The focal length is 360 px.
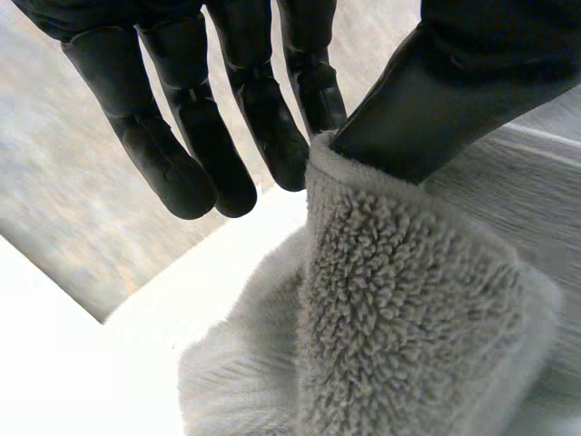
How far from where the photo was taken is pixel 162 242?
0.662 metres

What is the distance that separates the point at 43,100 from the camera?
56.3cm

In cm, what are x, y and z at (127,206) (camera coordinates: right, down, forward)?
(-29.2, -2.6, 63.2)

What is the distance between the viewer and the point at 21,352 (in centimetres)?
47.4

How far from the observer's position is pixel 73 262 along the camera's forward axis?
636 mm

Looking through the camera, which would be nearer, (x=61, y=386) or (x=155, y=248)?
(x=61, y=386)

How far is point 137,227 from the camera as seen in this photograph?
2.116 feet

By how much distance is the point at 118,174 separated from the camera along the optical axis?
24.23 inches

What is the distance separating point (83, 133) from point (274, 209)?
34.3 cm

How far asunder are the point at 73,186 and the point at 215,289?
338 mm

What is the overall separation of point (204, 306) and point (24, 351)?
0.854 feet

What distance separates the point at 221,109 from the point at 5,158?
358 millimetres

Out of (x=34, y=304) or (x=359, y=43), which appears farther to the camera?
(x=359, y=43)

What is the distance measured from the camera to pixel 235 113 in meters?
0.632

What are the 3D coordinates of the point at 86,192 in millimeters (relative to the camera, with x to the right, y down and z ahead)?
(-353, -50, 611)

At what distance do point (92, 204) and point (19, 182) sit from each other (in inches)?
4.49

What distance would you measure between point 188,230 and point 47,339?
272mm

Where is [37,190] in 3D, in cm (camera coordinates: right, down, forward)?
(-42.7, -5.2, 59.4)

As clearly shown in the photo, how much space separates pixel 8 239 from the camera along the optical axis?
0.602 meters

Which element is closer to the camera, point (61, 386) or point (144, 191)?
point (61, 386)

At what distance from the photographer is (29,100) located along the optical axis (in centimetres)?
55.9
